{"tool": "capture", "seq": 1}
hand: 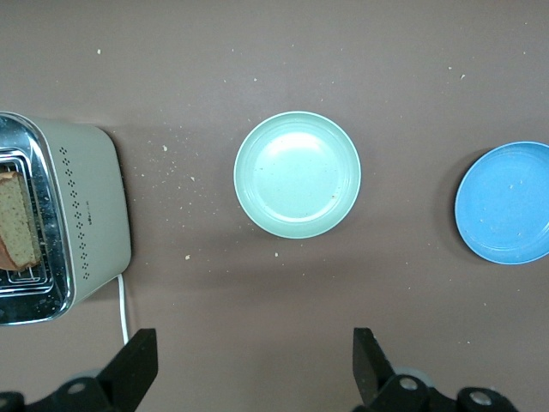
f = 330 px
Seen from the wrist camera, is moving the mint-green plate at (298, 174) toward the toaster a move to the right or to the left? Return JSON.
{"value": "left"}

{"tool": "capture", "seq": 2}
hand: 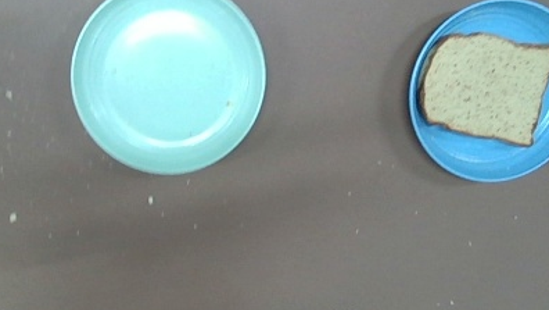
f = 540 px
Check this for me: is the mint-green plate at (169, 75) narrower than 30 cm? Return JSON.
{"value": true}

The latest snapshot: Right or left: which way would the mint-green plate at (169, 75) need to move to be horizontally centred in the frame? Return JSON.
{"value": "right"}

